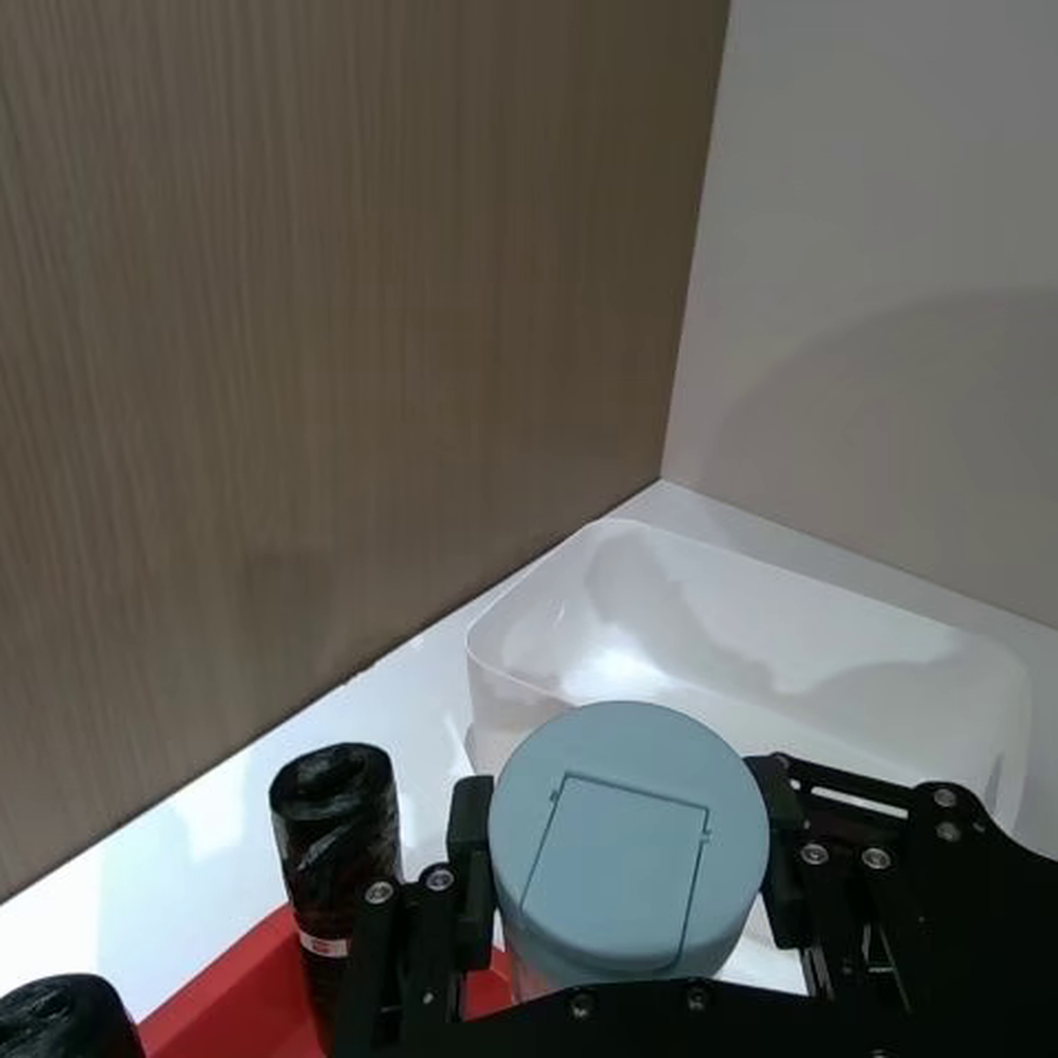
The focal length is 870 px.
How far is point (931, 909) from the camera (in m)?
0.197
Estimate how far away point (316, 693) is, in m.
0.605
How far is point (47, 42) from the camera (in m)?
0.336
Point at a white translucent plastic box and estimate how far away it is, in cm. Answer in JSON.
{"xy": [799, 666], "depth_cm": 60.3}
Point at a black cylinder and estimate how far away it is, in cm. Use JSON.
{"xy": [69, 1015], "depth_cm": 25.0}
